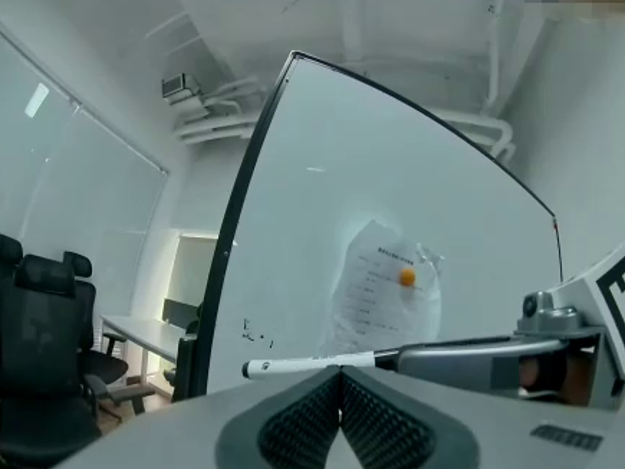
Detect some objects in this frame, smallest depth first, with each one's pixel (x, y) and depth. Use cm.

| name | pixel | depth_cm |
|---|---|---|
| white paper sheet | [371, 310] | 32.6 |
| whiteboard | [334, 151] | 34.7 |
| white table | [161, 338] | 139.8 |

